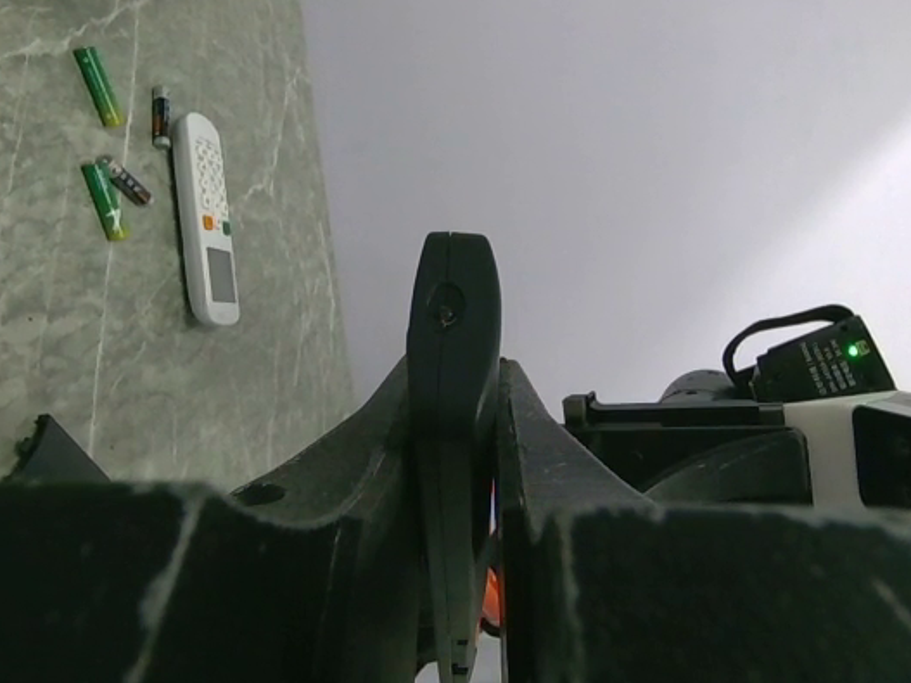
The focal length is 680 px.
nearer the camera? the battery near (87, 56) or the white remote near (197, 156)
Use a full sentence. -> In the depth comparison of the battery near (87, 56) and the white remote near (197, 156), the closer one is the battery.
